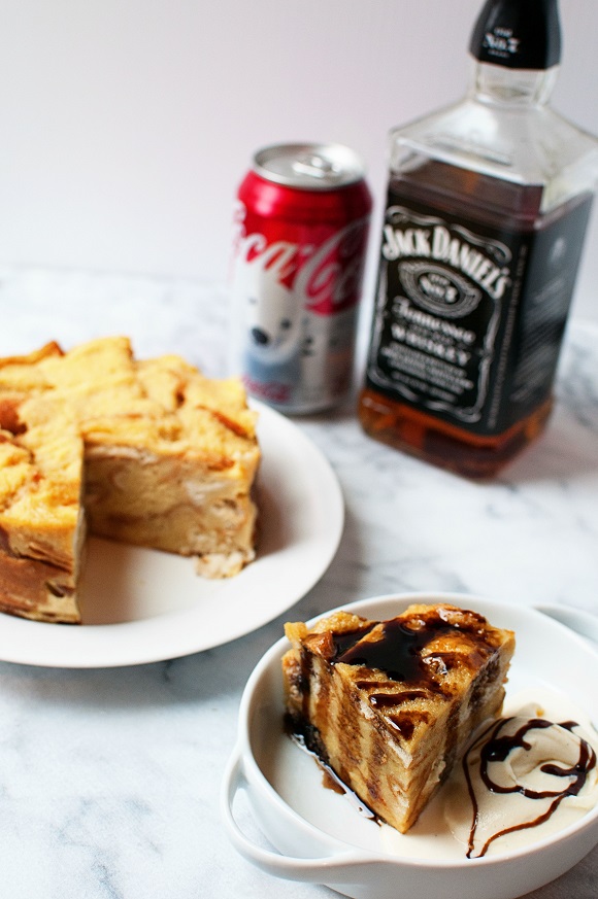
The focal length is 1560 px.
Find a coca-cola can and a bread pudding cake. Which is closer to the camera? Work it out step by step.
Coca-cola can: pixel (299, 275), depth: about 73.3 cm
Bread pudding cake: pixel (394, 699), depth: about 53.5 cm
Compare the depths: 53.5 < 73.3
Closer to the camera: bread pudding cake
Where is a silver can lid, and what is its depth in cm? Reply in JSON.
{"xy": [309, 165], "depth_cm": 73.3}
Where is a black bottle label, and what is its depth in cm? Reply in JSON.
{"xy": [471, 312], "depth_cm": 69.9}
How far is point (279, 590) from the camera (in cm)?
63.8
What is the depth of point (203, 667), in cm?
62.3
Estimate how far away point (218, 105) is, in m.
0.818
